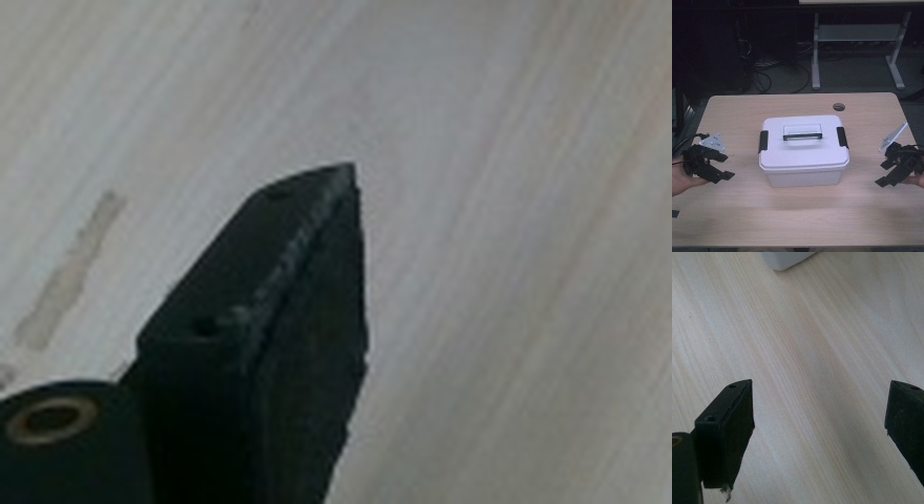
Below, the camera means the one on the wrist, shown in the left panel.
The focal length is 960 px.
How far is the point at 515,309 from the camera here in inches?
8.09

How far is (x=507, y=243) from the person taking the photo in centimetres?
20.8

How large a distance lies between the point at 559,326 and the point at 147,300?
0.092m

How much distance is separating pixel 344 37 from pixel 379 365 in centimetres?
7.6

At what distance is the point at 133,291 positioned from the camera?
0.228 m

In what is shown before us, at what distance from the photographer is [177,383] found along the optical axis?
0.074 meters

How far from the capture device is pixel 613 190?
0.203 m

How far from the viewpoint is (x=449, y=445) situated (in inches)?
8.09

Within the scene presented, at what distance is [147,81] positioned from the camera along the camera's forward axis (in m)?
0.235

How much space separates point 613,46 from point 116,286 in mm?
124

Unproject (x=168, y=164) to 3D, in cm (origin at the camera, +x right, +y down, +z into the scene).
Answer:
(-3.7, -2.1, 23.1)

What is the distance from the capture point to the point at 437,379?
20.8 cm

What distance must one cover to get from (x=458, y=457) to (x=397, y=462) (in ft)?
0.043

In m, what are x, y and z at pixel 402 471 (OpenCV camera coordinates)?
(0.015, 0.046, 0.208)

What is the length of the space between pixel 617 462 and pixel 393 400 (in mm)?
49

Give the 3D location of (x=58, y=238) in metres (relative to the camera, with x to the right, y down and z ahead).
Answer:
(-0.061, -0.004, 0.235)

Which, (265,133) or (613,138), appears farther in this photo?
(265,133)

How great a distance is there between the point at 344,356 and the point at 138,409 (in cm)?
2.8

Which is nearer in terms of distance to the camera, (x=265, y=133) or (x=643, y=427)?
(x=643, y=427)

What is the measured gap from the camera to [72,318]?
0.758ft
